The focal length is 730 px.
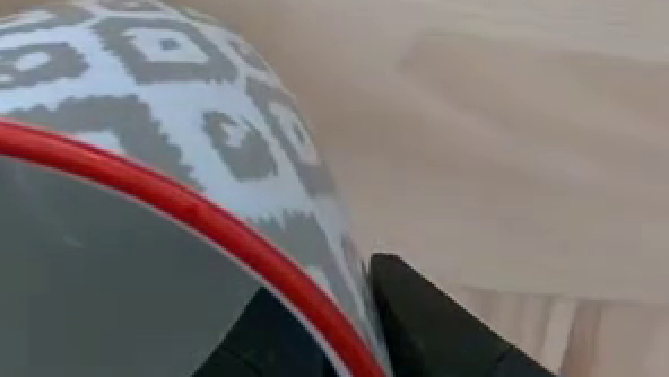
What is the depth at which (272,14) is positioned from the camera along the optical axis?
7.43 inches

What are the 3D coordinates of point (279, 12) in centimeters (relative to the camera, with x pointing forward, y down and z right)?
(18.9, -4.6, -1.5)

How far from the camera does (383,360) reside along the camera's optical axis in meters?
0.081

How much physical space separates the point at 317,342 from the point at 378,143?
12.9 centimetres

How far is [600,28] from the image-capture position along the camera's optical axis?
0.204 meters

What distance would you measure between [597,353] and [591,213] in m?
0.085

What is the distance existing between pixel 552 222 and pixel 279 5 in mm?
99

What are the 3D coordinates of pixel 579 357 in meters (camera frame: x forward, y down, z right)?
(0.276, 0.062, 0.089)

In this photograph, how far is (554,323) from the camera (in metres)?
0.272

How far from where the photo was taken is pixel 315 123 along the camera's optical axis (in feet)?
0.644

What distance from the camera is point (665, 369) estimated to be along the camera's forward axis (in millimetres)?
282

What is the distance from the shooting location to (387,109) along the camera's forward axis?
7.83 inches

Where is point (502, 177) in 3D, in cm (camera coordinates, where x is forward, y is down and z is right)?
(20.8, -0.3, 4.7)

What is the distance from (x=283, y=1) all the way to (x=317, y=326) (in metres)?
0.132

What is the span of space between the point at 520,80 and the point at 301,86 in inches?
2.38

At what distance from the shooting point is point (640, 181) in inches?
8.48

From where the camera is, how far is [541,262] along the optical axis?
21.6cm

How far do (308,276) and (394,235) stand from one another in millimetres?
133
